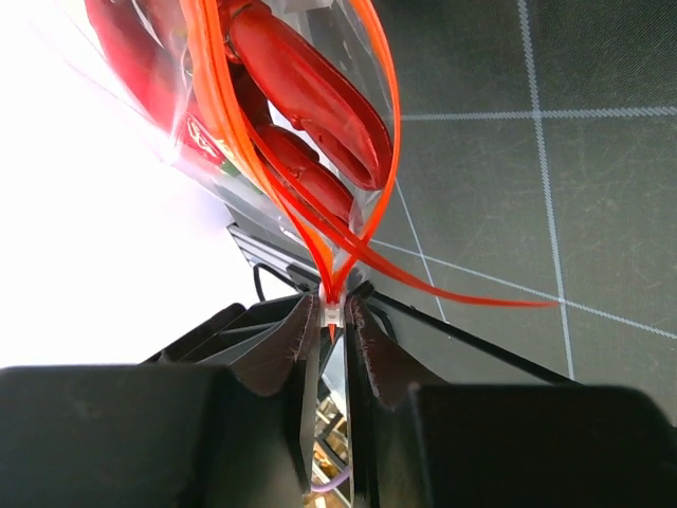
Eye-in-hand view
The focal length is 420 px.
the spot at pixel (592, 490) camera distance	0.029 metres
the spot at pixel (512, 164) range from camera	0.196 metres
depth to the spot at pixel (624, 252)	0.180 metres
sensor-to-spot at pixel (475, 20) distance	0.166 metres
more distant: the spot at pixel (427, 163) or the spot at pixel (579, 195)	The spot at pixel (427, 163)
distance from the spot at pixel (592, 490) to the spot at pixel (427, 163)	0.225 metres
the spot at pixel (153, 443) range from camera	0.030 metres
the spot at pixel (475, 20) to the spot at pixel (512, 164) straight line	0.066 metres
